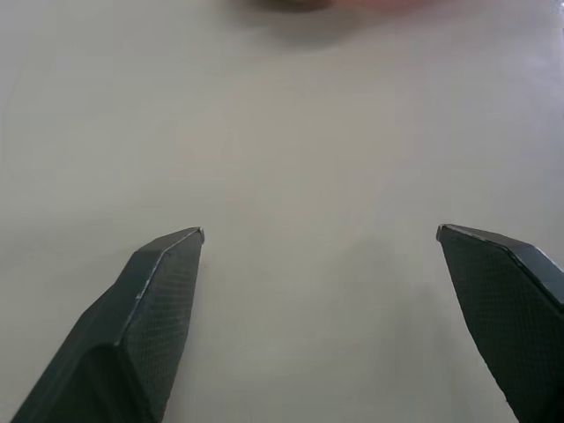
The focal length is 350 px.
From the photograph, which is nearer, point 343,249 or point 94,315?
point 94,315

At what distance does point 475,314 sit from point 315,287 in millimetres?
42

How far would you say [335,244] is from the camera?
4.42 inches

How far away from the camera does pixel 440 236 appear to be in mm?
98

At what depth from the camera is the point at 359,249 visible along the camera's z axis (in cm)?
11.0

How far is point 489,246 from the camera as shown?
0.076 metres

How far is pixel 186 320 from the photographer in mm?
81

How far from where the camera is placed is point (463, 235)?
0.088 m

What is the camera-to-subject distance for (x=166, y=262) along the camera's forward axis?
74mm

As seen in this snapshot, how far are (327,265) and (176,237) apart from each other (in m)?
0.047

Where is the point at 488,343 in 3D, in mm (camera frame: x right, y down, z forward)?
(46, 29, 77)

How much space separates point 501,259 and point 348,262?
4.5 cm

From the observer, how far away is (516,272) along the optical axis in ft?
0.220

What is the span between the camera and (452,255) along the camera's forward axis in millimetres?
93

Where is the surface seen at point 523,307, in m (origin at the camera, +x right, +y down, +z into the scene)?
(0.046, 0.018, 0.065)

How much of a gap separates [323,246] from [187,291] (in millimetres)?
47

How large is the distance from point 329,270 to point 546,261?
0.180 feet

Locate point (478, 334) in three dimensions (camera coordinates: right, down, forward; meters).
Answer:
(0.046, 0.029, 0.081)
